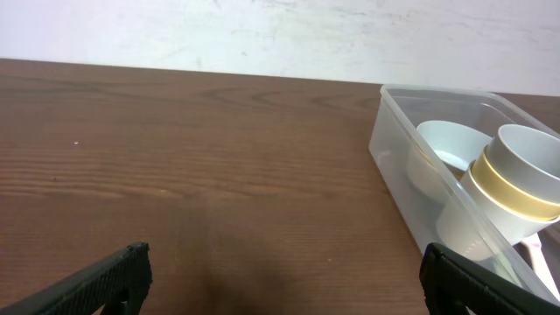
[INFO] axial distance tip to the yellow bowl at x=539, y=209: 11.0 cm
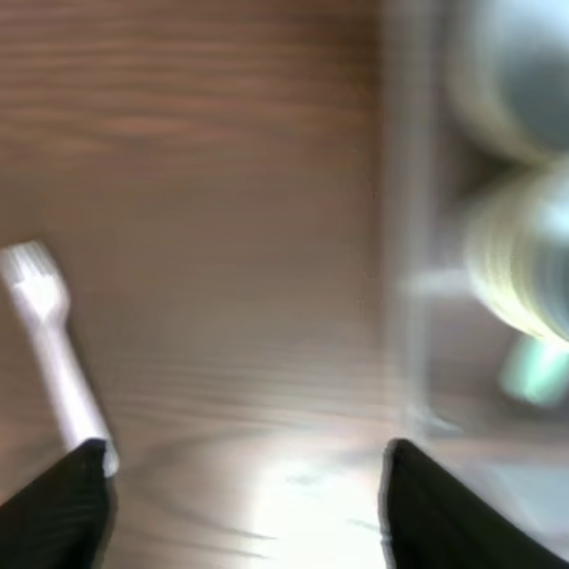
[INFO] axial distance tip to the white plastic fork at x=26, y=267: 23.6 cm
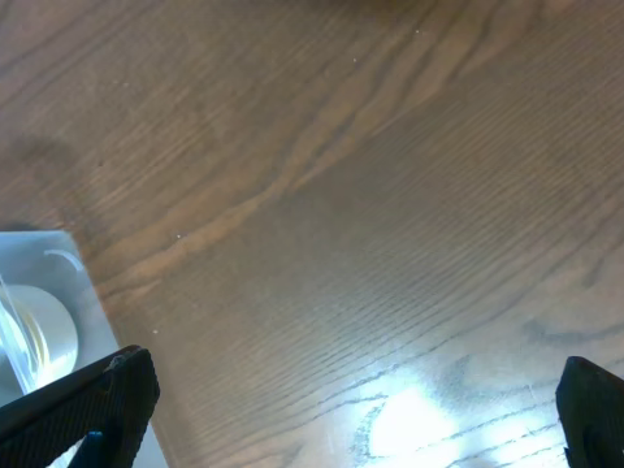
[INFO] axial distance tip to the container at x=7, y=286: 16.1 cm
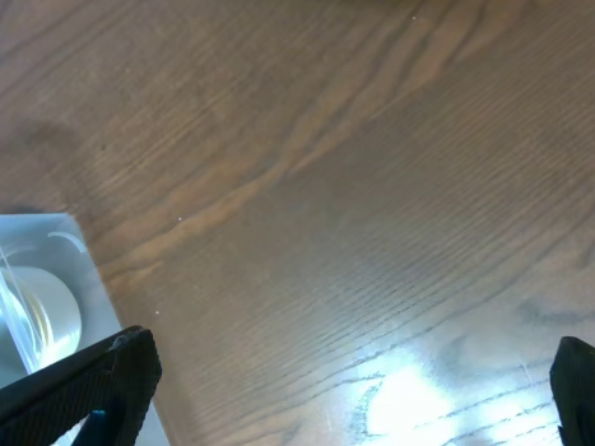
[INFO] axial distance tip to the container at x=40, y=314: 15.9 cm
